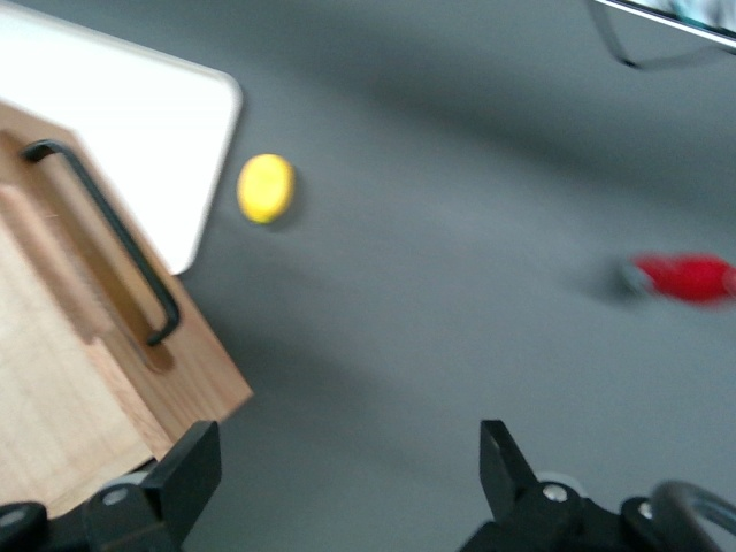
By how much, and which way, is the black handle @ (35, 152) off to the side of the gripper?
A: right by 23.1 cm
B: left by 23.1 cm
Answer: B: left by 23.1 cm
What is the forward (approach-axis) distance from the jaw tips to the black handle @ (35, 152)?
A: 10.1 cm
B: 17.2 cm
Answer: B: 17.2 cm
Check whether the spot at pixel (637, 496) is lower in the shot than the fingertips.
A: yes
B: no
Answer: A: yes
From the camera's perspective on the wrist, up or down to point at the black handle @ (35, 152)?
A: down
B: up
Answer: B: up
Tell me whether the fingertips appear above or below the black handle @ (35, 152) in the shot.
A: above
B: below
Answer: B: below
